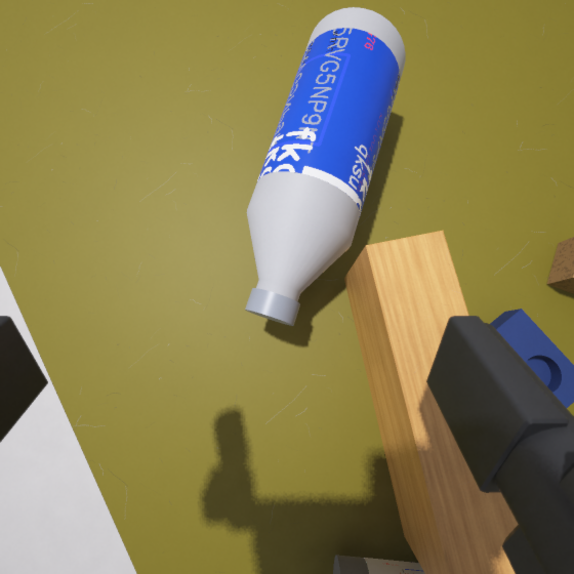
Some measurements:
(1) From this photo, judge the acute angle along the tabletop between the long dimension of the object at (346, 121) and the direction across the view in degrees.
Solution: Approx. 72 deg
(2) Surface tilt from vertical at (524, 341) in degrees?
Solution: Approx. 90 deg
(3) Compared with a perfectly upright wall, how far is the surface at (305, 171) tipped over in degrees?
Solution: Approx. 86 deg
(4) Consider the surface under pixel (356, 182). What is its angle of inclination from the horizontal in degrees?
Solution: Approx. 49 deg
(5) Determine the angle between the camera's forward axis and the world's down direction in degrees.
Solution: Approx. 11 deg
